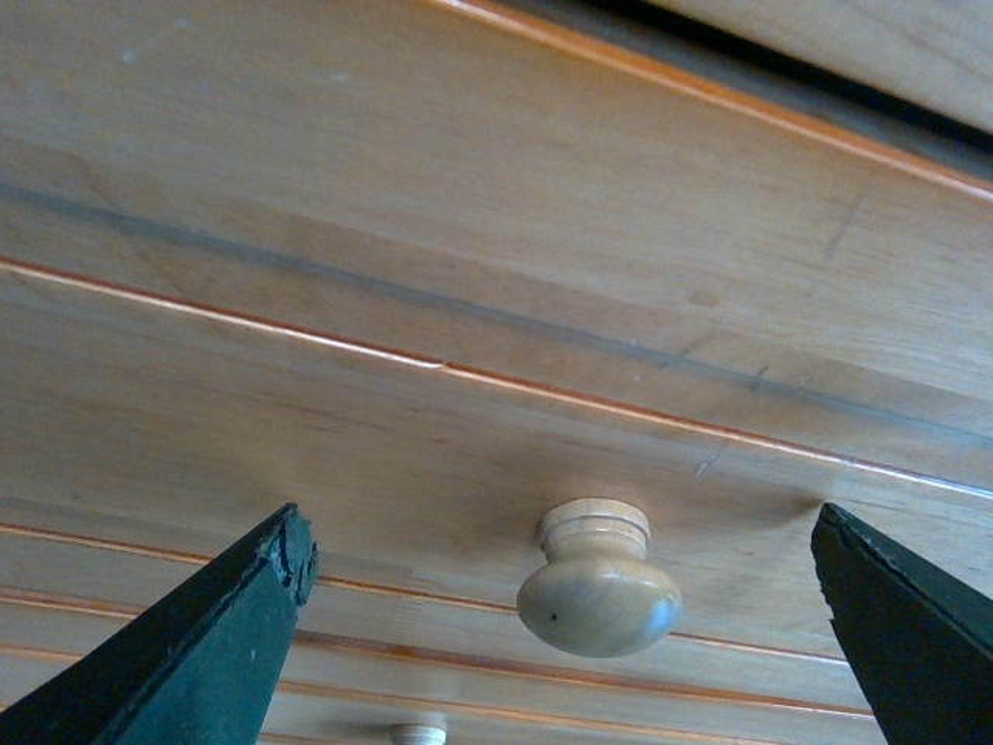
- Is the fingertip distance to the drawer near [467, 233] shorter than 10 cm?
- Yes
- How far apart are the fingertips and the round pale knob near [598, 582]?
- 0.6 in
